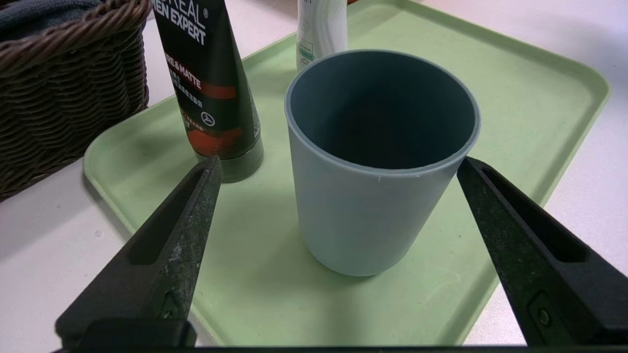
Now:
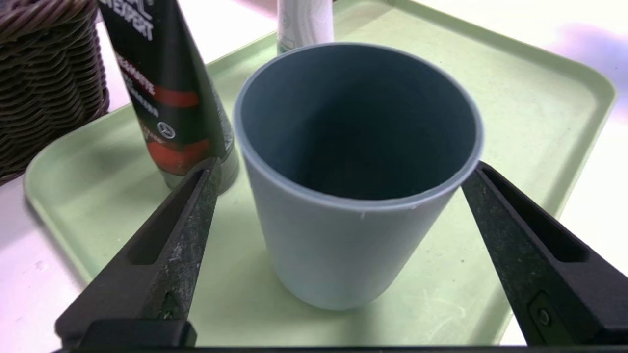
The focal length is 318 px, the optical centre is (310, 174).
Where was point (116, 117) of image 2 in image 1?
[155, 110]
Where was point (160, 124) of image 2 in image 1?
[203, 114]
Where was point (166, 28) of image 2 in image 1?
[216, 35]
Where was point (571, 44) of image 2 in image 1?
[569, 43]
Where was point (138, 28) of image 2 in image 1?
[192, 35]
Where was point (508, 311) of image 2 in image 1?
[497, 276]
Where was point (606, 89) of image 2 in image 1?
[601, 86]
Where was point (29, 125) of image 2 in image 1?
[87, 116]
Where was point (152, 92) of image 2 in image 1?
[199, 87]
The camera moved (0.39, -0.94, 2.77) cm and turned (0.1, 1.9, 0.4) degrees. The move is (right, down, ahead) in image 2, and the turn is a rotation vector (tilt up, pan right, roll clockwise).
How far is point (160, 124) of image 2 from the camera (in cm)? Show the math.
Same point in image 1: (203, 114)
Lens distortion: small
With the camera's turn undone = (203, 114) rotated by (-0.1, -1.9, -0.4) degrees = (191, 115)
Shift in x = 191 − 160 = 31 px
Pixels from centre = 191 − 310 = -119 px
Depth = (focal length × move right − pixels from centre × move ahead) ÷ shift = (318 × 0.39 − (-119) × 2.77) ÷ 31 = (124.02 − (-329.63)) ÷ 31 = 453.65 ÷ 31 = 14.6 cm
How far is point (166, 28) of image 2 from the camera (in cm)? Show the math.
Same point in image 1: (216, 35)
Lens distortion: small
With the camera's turn undone = (216, 35) rotated by (-0.1, -1.9, -0.4) degrees = (204, 35)
Shift in x = 204 − 166 = 38 px
Pixels from centre = 204 − 310 = -106 px
Depth = (focal length × move right − pixels from centre × move ahead) ÷ shift = (318 × 0.39 − (-106) × 2.77) ÷ 38 = (124.02 − (-293.62)) ÷ 38 = 417.64 ÷ 38 = 11.0 cm
